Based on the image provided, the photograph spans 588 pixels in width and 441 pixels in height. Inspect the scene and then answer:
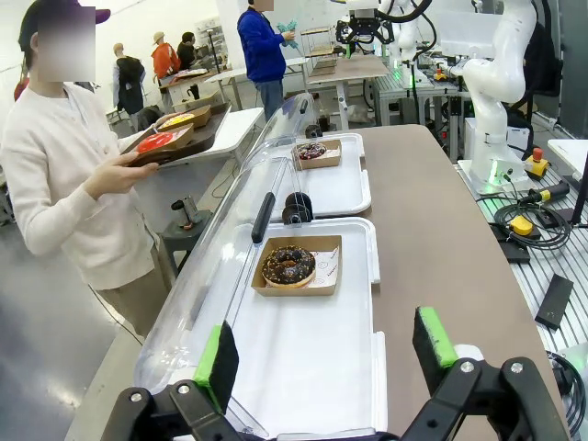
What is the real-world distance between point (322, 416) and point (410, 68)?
8.406ft

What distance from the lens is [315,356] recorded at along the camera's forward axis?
44.0cm

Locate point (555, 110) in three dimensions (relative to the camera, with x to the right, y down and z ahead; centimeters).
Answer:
(311.0, -136.3, 291.2)

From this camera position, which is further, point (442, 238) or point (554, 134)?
point (554, 134)

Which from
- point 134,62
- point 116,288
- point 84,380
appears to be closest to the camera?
point 116,288

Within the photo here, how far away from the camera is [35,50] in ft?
1.57

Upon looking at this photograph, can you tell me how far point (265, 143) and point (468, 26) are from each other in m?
2.21

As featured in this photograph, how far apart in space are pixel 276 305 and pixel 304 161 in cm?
48.4

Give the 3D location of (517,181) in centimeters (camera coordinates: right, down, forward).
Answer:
(73.1, -14.3, 91.1)

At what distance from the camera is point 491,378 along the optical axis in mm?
93

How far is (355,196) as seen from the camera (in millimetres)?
747

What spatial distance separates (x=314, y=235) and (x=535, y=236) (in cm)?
60.1

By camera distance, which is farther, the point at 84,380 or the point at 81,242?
the point at 84,380

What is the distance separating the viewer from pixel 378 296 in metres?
0.51

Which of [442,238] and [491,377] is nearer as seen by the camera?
[491,377]

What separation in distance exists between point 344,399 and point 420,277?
24.7cm

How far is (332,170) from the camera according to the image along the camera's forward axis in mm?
876

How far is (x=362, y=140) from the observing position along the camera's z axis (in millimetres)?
1041

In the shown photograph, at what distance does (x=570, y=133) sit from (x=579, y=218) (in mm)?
3351

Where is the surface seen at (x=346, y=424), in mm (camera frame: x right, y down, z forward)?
(64, 239, 349)

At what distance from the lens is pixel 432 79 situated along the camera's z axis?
217.7 cm

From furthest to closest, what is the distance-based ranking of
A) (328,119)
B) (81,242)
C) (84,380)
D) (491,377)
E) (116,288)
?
(328,119), (84,380), (116,288), (81,242), (491,377)

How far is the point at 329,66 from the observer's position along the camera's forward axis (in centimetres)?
247.6
